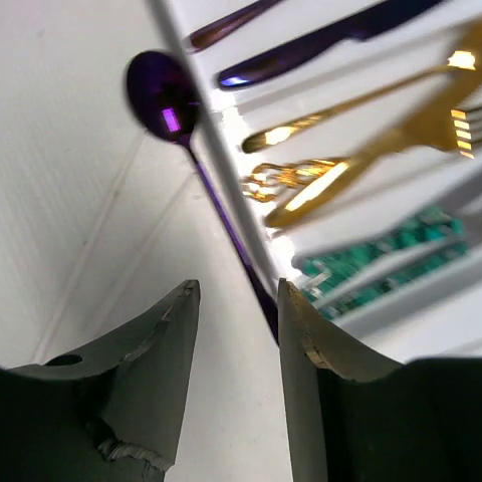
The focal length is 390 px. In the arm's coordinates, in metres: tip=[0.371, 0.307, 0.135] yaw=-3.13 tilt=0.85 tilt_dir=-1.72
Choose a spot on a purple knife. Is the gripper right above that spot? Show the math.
Purple knife: pixel (334, 36)
Spot straight below the gripper: (213, 263)
Offset right in the picture ≈ 0.077 m
Offset up in the picture ≈ 0.149 m
Picture right, in the arm's axes = (cos(yaw), sin(yaw)) = (cos(-3.13), sin(-3.13)) = (-1.000, -0.012)
Picture up, in the arm's axes = (-sin(yaw), cos(yaw)) = (0.012, -1.000)
Move = offset right · picture right + offset up · picture up = 0.077 · (-1.000, -0.012) + 0.149 · (0.012, -1.000) = (-0.075, -0.150) m
Target = tip + move = (0.371, 0.307) + (-0.075, -0.150) = (0.296, 0.157) m
Distance to move = √((-0.075)² + (-0.150)²) = 0.168 m
Lined up (within 0.02 m)? 0.168 ≥ 0.02, so no
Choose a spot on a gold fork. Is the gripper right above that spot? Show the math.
Gold fork: pixel (405, 121)
Spot straight below the gripper: (213, 263)
Offset right in the picture ≈ 0.129 m
Offset up in the picture ≈ 0.099 m
Picture right, in the arm's axes = (cos(yaw), sin(yaw)) = (cos(-3.13), sin(-3.13)) = (-1.000, -0.012)
Picture up, in the arm's axes = (-sin(yaw), cos(yaw)) = (0.012, -1.000)
Move = offset right · picture right + offset up · picture up = 0.129 · (-1.000, -0.012) + 0.099 · (0.012, -1.000) = (-0.128, -0.101) m
Target = tip + move = (0.371, 0.307) + (-0.128, -0.101) = (0.243, 0.206) m
Distance to move = √((-0.128)² + (-0.101)²) = 0.163 m
Lined up (within 0.02 m)? 0.163 ≥ 0.02, so no
